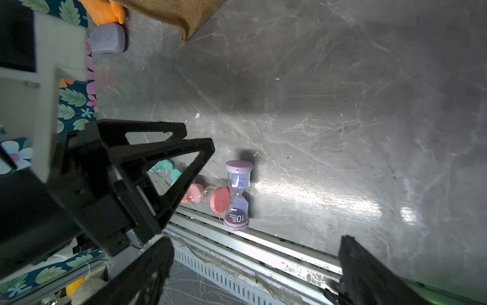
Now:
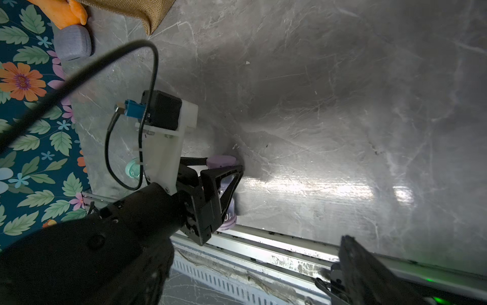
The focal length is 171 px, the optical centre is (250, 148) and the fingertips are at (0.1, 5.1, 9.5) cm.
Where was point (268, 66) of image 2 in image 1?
[297, 85]
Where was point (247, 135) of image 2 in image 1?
[269, 145]
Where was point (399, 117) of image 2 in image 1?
[420, 147]
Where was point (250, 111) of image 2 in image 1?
[275, 124]
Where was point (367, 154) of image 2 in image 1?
[386, 178]
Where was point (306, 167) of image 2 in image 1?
[325, 182]
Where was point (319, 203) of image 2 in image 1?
[334, 218]
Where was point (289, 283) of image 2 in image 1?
[296, 290]
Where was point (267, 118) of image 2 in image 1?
[291, 132]
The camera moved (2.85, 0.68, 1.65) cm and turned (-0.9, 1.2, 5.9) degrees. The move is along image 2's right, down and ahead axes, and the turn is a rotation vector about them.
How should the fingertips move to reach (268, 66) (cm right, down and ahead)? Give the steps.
In image 1: (297, 85)
Lens distortion: small
Without the rotation = (297, 85) rotated by (0.9, -1.2, -5.9) degrees = (287, 78)
Parallax in x = 287 - 268 = 19 px
Pixels from centre = 287 - 250 = 37 px
Depth = (focal length * move right - pixels from centre * move ahead) / parallax = (171 * 2.85 - 37 * 1.65) / 19 = (487.35 - 61.05) / 19 = 426.3 / 19 = 22.4 cm
Right of the camera: about 2.4 cm
Down from the camera: about -10.0 cm
From the fingertips = (right, down, depth) - fingertips = (2.4, -10.0, 22.4) - (0.1, 5.1, 9.5) = (2.3, -15.1, 12.9) cm
Would closing now pinch that exact spot? no
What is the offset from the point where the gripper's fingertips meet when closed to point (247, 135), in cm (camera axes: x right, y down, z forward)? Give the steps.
In image 1: (269, 145)
Lens distortion: small
Without the rotation = (269, 145) rotated by (0.9, -1.2, -5.9) degrees = (265, 141)
Parallax in x = 265 - 247 = 18 px
Pixels from centre = 265 - 250 = 15 px
Depth = (focal length * move right - pixels from centre * move ahead) / parallax = (171 * 2.85 - 15 * 1.65) / 18 = (487.35 - 24.75) / 18 = 462.6 / 18 = 25.7 cm
Right of the camera: about -0.5 cm
Down from the camera: about -1.8 cm
From the fingertips = (right, down, depth) - fingertips = (-0.5, -1.8, 25.7) - (0.1, 5.1, 9.5) = (-0.6, -6.9, 16.2) cm
Would closing now pinch that exact spot? no
